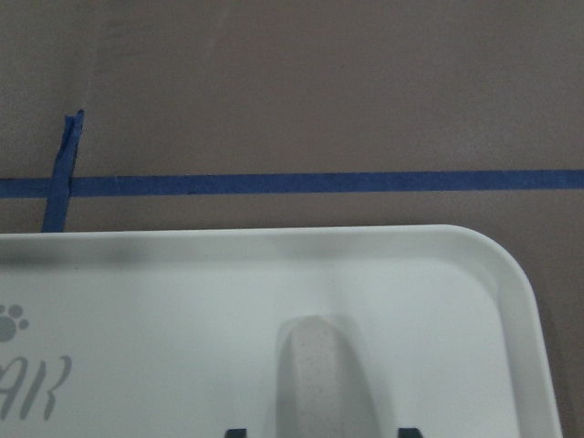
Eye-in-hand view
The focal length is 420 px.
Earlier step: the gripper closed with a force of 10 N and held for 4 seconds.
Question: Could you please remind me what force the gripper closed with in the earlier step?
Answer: 10 N

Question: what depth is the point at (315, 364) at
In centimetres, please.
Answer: 17.0 cm.

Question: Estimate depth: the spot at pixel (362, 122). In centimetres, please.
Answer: 20.9 cm.

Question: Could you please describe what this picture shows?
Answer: A white tray with grey lettering and a paw print holds a long, dull brownish-grey object, and it sits on a brown surface marked with blue tape.

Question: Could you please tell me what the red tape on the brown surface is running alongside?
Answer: The tape is actually blue, and it runs alongside the white tray.

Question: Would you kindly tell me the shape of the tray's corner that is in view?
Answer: The tray's visible corner is rounded.

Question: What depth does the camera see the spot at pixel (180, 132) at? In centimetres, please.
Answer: 20.8 cm.

